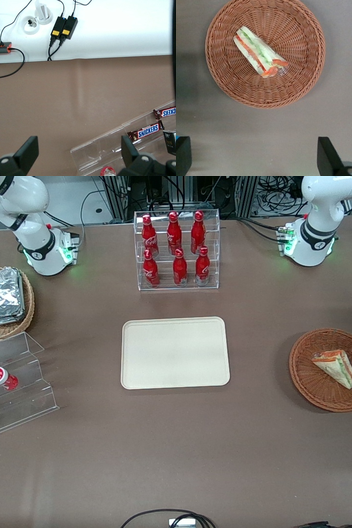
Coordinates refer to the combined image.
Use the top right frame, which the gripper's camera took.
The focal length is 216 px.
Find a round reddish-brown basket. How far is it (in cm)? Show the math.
Position in the image: (299, 24)
Opposite edges: (205, 49), (324, 49)
Size in pixels = 324 - 205 = 119 px
Actual size ≈ 29.2 cm
Distance = focal length · actual size / size in pixels = 216 · 29.2 / 119 = 53.0 cm
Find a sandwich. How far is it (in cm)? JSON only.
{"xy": [258, 53], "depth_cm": 48.0}
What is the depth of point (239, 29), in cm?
54.7
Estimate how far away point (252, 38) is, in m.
0.51
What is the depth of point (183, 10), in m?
0.56
